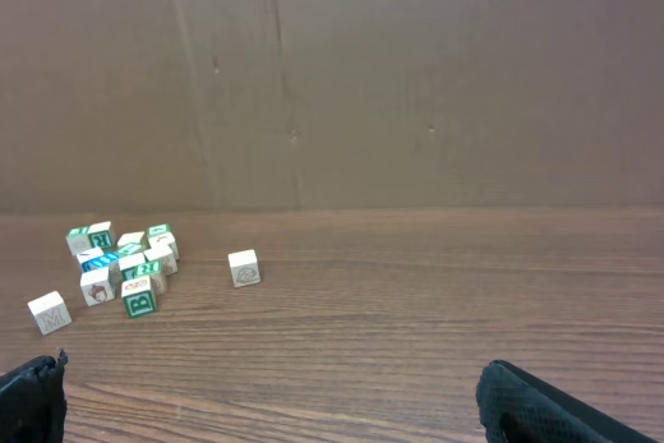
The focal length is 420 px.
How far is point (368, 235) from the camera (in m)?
0.55
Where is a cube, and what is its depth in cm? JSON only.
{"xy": [47, 307], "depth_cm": 43.2}
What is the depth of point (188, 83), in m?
0.61
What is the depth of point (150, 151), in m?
0.69
